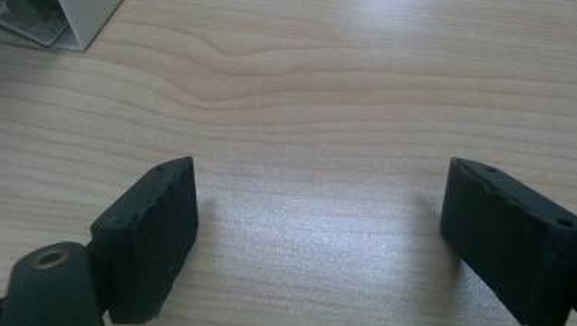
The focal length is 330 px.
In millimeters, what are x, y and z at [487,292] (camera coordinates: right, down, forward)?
(60, 39, 98)

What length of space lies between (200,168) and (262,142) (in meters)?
0.024

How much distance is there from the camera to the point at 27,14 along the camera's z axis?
12.6 cm

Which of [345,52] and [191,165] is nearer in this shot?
[191,165]

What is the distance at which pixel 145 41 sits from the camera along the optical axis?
0.145m

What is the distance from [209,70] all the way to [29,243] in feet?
0.288

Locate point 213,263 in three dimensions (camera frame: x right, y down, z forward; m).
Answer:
(-0.023, 0.031, 0.102)

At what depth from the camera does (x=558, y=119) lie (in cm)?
12.5

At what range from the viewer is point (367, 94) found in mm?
131

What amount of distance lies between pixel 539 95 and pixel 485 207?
8.8 cm

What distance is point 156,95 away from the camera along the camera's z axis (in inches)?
5.18

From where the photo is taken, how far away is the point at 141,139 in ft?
0.402

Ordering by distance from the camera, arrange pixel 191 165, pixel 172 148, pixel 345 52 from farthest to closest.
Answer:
pixel 345 52, pixel 172 148, pixel 191 165

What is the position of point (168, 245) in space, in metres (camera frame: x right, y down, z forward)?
(-0.027, 0.019, 0.075)

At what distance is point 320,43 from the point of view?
144 mm

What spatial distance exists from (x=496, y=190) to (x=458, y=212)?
1.4 cm

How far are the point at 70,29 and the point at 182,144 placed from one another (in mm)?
77

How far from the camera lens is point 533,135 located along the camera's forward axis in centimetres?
12.2

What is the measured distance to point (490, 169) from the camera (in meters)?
0.080

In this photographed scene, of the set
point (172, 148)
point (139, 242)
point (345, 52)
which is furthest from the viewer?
point (345, 52)

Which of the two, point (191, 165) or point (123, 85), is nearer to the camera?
point (191, 165)

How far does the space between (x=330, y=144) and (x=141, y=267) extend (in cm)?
7.7
